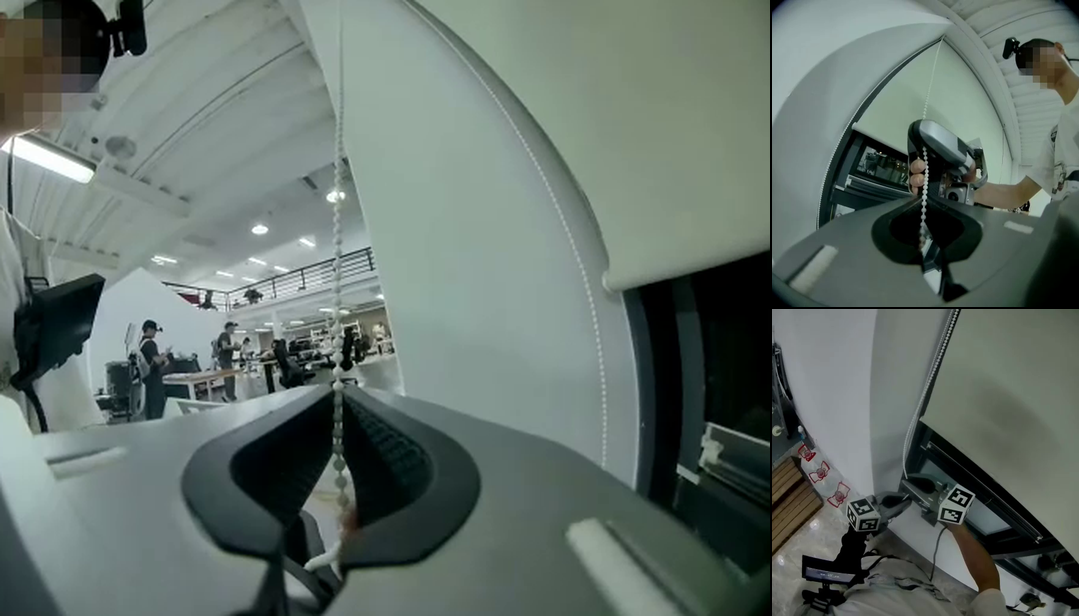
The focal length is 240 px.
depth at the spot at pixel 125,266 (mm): 1940
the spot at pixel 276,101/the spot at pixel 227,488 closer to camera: spot at pixel 227,488
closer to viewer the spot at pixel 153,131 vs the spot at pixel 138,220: spot at pixel 153,131
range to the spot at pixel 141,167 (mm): 1070
